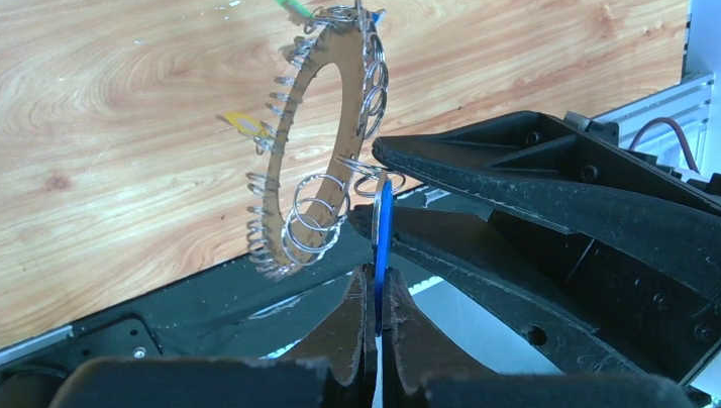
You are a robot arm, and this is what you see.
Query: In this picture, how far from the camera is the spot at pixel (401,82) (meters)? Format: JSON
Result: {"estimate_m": 0.439}
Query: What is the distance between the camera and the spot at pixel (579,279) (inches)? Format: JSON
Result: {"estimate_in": 6.5}
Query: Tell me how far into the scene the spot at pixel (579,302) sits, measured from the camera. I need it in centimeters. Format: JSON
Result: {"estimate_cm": 16.5}
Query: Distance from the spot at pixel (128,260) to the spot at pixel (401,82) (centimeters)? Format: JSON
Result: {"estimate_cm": 30.2}
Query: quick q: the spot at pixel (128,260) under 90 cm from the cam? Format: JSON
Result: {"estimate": true}
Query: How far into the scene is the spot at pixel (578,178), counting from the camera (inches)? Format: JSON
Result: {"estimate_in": 6.4}
